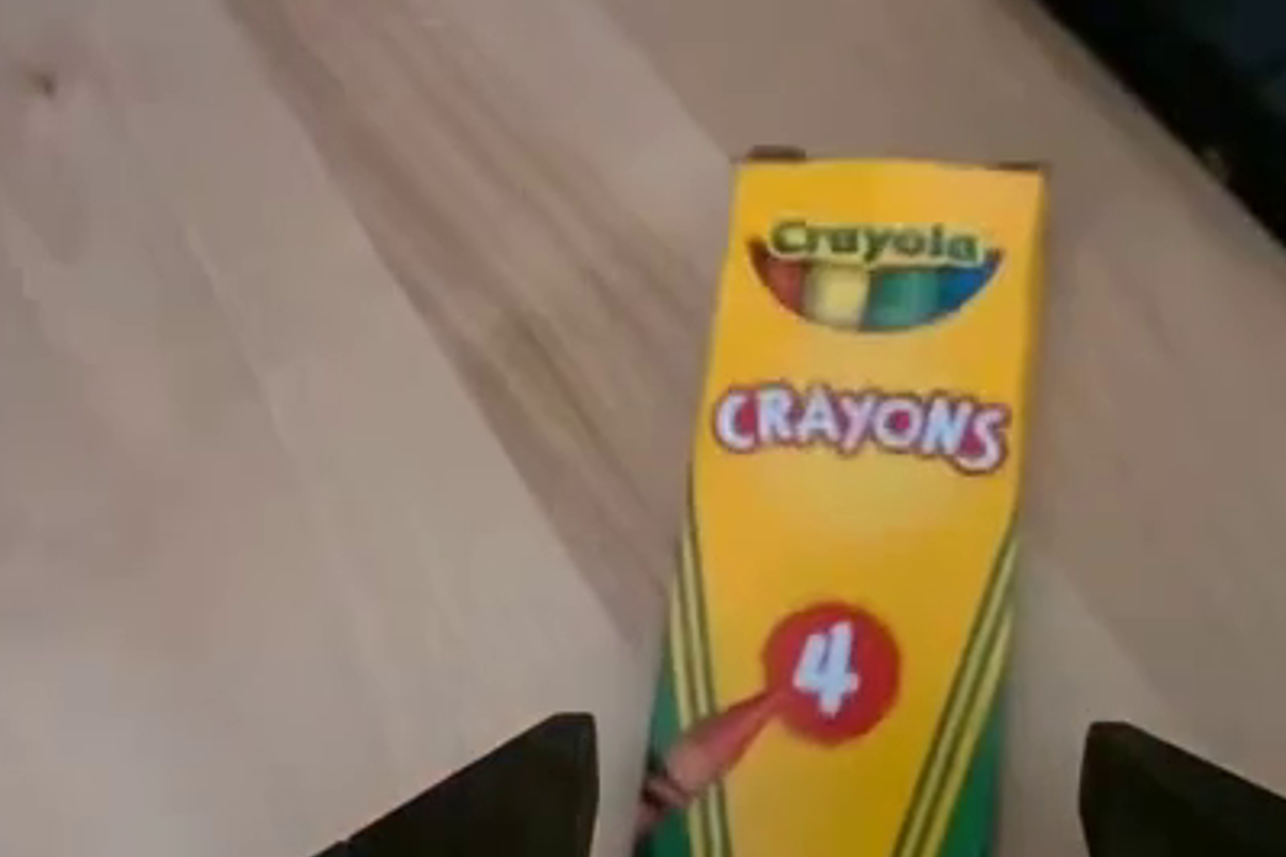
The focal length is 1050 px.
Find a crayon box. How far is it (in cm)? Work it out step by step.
Pixel: (826, 726)
Opposite edges: (674, 579), (1008, 605)
Span in the image = √((1008 - 674)² + (605 - 579)²) = 335 px
Physical span ≈ 3.7 cm
Depth = focal length × physical span / span in the image = 1050 × 3.7 / 335 = 11.6 cm
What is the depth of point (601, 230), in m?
0.143
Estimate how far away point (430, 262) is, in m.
0.146
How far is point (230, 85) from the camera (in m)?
0.159
